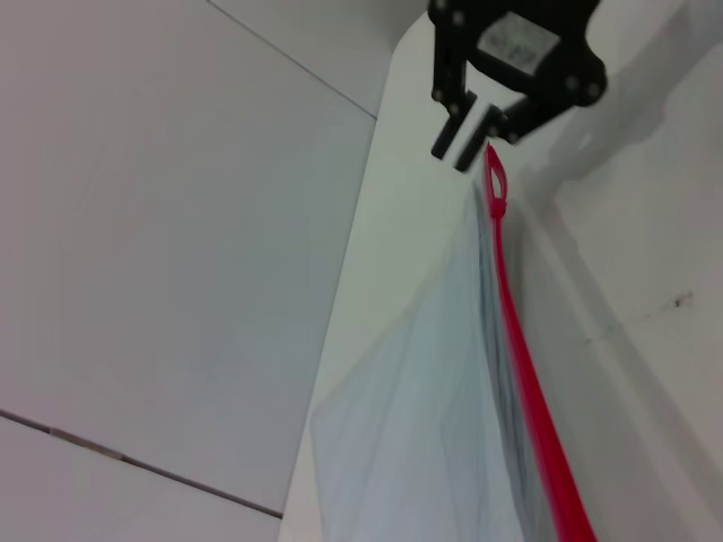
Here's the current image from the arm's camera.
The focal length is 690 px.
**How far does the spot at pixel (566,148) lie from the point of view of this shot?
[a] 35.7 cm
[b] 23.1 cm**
a

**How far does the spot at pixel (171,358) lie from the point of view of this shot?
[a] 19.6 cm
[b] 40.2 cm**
b

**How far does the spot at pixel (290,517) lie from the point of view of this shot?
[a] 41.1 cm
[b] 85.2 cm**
a

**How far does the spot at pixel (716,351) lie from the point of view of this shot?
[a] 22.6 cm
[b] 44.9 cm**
a

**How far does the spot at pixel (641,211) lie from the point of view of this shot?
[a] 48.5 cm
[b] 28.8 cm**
b

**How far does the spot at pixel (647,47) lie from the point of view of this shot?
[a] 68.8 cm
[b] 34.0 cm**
b

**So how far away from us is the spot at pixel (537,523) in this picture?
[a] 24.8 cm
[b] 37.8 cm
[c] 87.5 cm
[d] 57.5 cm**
a

